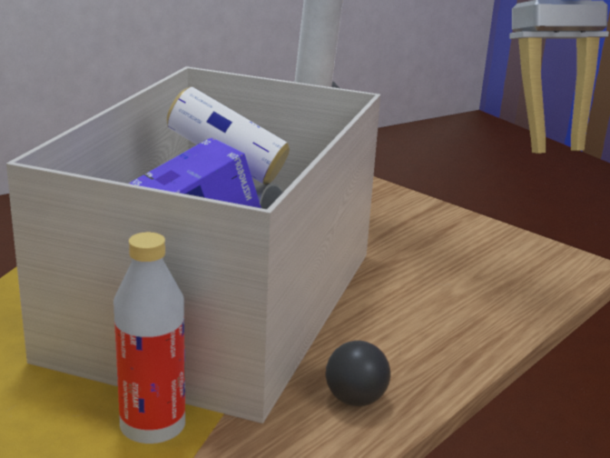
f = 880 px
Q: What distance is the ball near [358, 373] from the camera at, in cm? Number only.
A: 83.0
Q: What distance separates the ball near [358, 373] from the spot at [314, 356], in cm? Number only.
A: 11.8
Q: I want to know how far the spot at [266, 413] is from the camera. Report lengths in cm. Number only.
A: 83.7
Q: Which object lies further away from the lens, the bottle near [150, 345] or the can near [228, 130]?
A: can
